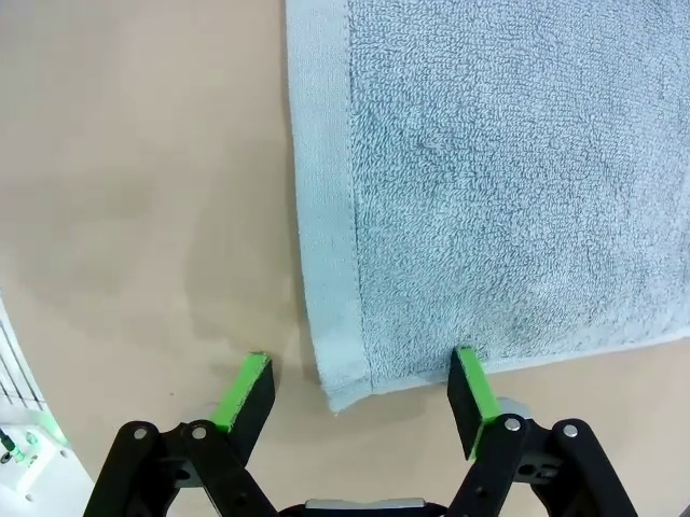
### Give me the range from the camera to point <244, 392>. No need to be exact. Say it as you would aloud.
twelve centimetres

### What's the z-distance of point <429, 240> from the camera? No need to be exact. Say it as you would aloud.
thirteen centimetres

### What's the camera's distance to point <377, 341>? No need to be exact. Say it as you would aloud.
fourteen centimetres

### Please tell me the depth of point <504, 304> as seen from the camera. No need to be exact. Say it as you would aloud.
fourteen centimetres

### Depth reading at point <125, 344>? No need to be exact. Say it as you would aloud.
fourteen centimetres

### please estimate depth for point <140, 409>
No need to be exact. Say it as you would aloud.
fifteen centimetres

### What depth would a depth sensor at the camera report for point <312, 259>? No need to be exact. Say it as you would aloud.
thirteen centimetres

